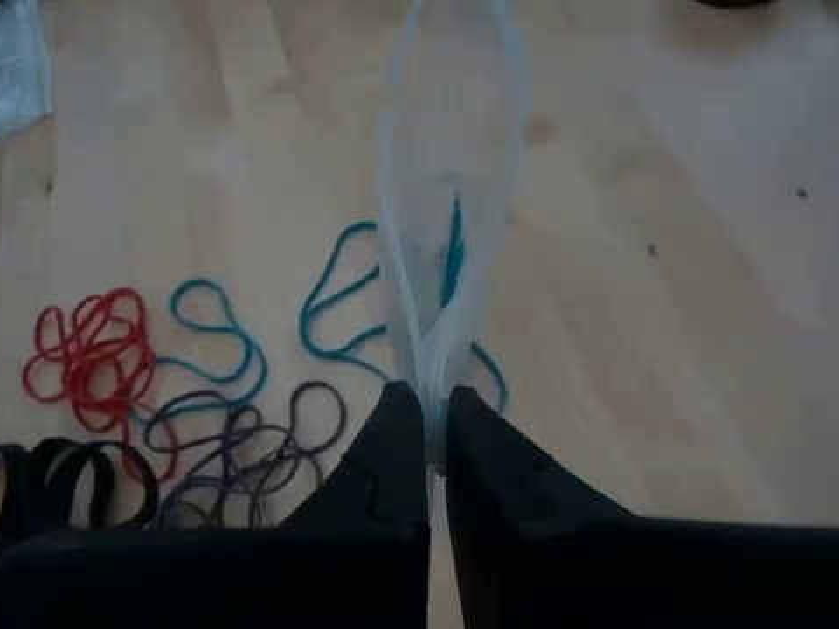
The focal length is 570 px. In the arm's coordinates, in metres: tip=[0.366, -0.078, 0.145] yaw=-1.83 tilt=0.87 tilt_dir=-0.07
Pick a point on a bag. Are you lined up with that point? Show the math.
Bag: pixel (467, 93)
Going straight down, the gripper lands at: (472, 524)
Offset right in the picture ≈ 0.017 m
Offset up in the picture ≈ 0.231 m
Picture right, in the arm's axes = (cos(yaw), sin(yaw)) = (cos(-1.83), sin(-1.83)) = (-0.256, -0.967)
Picture up, in the arm's axes = (-sin(yaw), cos(yaw)) = (0.967, -0.256)
Move = offset right × picture right + offset up × picture up = 0.017 × (-0.256, -0.967) + 0.231 × (0.967, -0.256) = (0.219, -0.076) m
New position = tip + move = (0.366, -0.078) + (0.219, -0.076) = (0.585, -0.154) m
Length of the move = √(0.219² + (-0.076)²) = 0.232 m
Lined up (within 0.02 m)? 0.232 ≥ 0.02, so no
